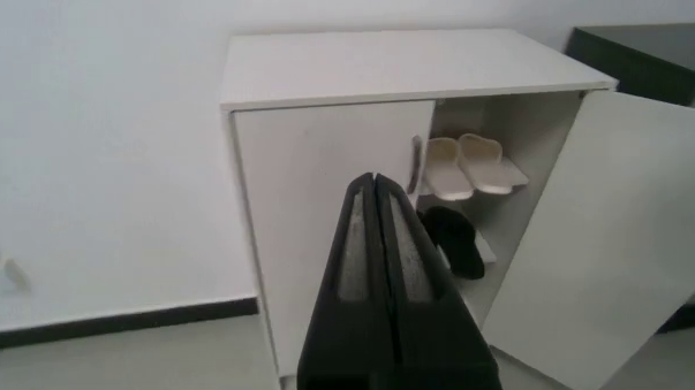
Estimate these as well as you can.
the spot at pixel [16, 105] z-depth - 0.558 meters
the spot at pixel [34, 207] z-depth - 0.660 meters
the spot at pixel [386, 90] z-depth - 0.398 meters
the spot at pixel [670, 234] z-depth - 0.487 meters
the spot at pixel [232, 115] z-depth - 0.368 meters
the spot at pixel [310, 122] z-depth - 0.393 meters
